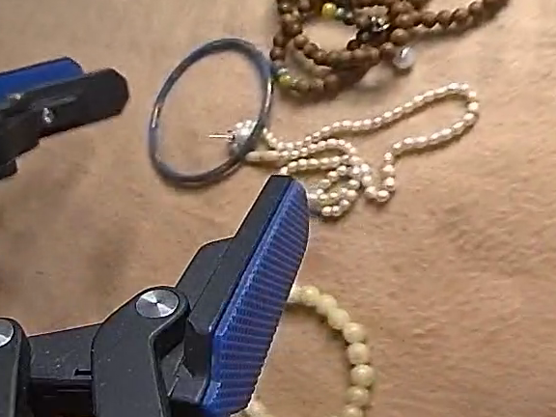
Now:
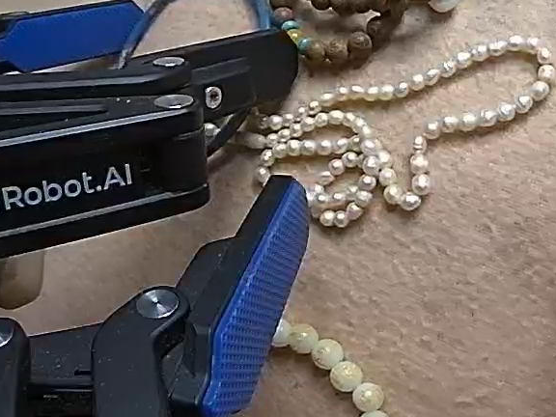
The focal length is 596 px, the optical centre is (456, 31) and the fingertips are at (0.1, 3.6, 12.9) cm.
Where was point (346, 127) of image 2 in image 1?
[339, 149]
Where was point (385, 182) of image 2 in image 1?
[366, 184]
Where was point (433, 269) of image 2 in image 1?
[397, 242]
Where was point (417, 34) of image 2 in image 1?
[386, 84]
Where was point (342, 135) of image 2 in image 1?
[336, 154]
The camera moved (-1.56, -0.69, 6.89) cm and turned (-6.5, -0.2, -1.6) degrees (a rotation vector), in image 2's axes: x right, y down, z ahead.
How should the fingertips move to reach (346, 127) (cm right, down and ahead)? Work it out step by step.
In image 1: (339, 149)
Lens distortion: small
Without the rotation = (339, 149) rotated by (6.5, 0.2, 1.6) degrees = (341, 77)
Shift in y = 77 - 127 = -50 px
Pixels from centre = 77 - 31 = 46 px
Depth = (focal length · move down - pixels from centre · move ahead) / shift = (596 · (-0.69) - 46 · 6.89) / (-50) = (-411.24 - 316.94) / (-50) = -728.18 / (-50) = 14.6 cm
Right of the camera = (x - centre x) · depth / focal length = (346 - 456) · 14.6 / 596 = -2.7 cm
Down from the camera = (y - centre y) · depth / focal length = (127 - 31) · 14.6 / 596 = 2.4 cm
Offset = (right, down, depth) - fingertips = (-2.7, 2.4, 14.6) - (0.1, 3.6, 12.9) = (-2.8, -1.2, 1.7) cm
Between the fingers? no
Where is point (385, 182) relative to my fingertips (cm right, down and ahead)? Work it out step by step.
In image 1: (366, 184)
Lens distortion: small
Without the rotation = (366, 184) rotated by (6.5, 0.2, 1.6) degrees = (367, 111)
Shift in y = 111 - 182 = -71 px
Pixels from centre = 111 - 31 = 80 px
Depth = (focal length · move down - pixels from centre · move ahead) / shift = (596 · (-0.69) - 80 · 6.89) / (-71) = (-411.24 - 551.2) / (-71) = -962.44 / (-71) = 13.6 cm
Right of the camera = (x - centre x) · depth / focal length = (385 - 456) · 13.6 / 596 = -1.6 cm
Down from the camera = (y - centre y) · depth / focal length = (182 - 31) · 13.6 / 596 = 3.4 cm
Offset = (right, down, depth) - fingertips = (-1.6, 3.4, 13.6) - (0.1, 3.6, 12.9) = (-1.7, -0.2, 0.7) cm
Between the fingers? maybe
